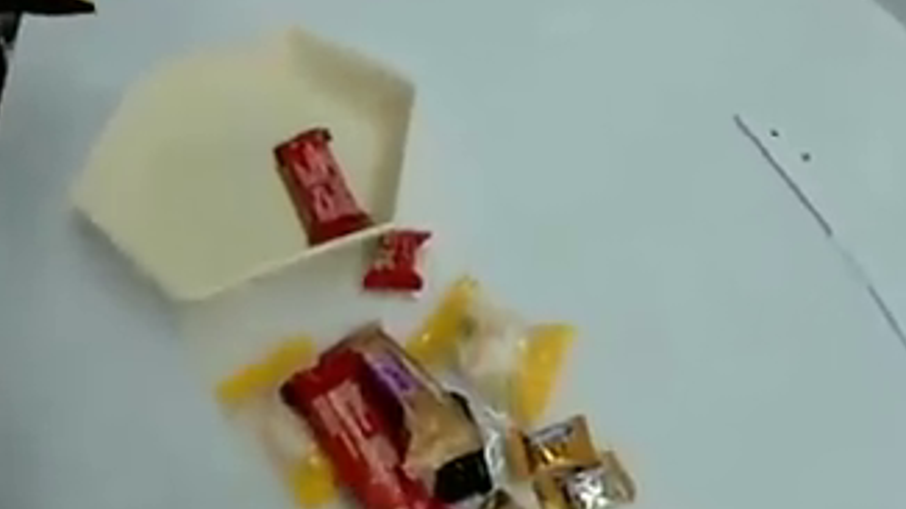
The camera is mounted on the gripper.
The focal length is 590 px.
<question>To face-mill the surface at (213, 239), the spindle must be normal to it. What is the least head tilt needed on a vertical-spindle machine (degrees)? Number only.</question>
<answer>1</answer>
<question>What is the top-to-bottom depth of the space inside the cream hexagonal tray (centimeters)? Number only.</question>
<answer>2.6</answer>
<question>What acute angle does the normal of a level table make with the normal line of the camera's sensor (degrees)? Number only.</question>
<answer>36</answer>
